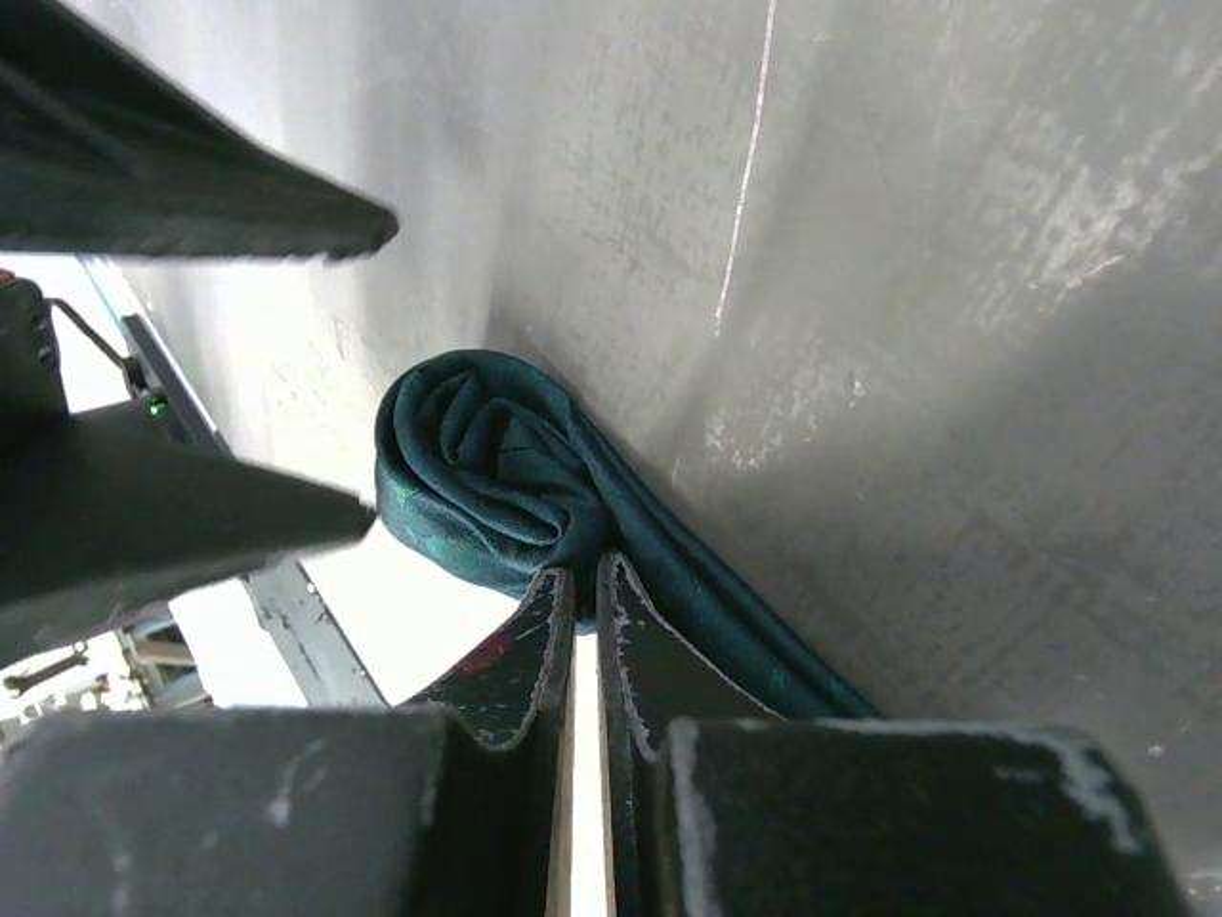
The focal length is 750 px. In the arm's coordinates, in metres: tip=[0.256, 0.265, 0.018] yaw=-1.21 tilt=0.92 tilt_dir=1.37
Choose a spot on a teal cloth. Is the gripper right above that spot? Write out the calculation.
Teal cloth: pixel (503, 486)
Where the gripper would land: (622, 552)
Offset right in the image ≈ -0.008 m
Offset up in the image ≈ 0.019 m
Image right, in the arm's axes = (cos(yaw), sin(yaw)) = (cos(-1.21), sin(-1.21)) = (0.353, -0.936)
Image up, in the arm's axes = (-sin(yaw), cos(yaw)) = (0.936, 0.353)
Move = offset right * image right + offset up * image up = -0.008 * (0.353, -0.936) + 0.019 * (0.936, 0.353) = (0.015, 0.014) m
New position = tip + move = (0.256, 0.265) + (0.015, 0.014) = (0.271, 0.279) m
Length of the move = sqrt(0.015^2 + 0.014^2) = 0.021 m
Lined up (within 0.02 m)? 0.021 >= 0.02, so no
